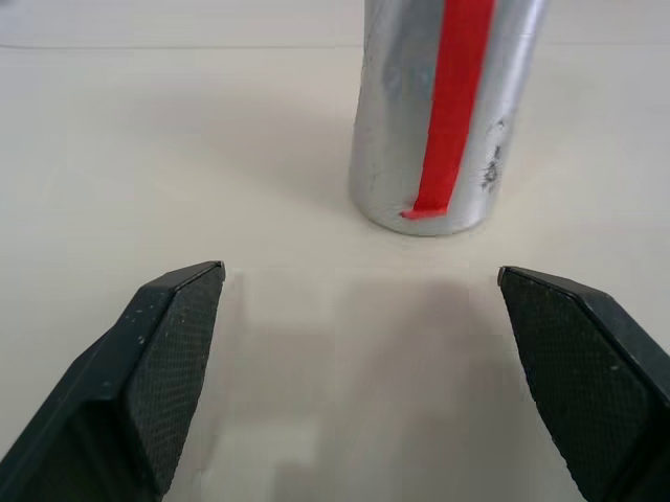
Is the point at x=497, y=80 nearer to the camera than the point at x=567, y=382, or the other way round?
The nearer one is the point at x=567, y=382.
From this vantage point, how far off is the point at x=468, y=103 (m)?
It's 0.100m away.
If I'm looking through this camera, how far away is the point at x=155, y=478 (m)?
Estimated at 0.064m.
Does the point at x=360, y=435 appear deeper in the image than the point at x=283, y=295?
no
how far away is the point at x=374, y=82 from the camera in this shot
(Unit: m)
0.108m.
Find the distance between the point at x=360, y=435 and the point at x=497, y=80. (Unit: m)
The distance is about 0.089m.
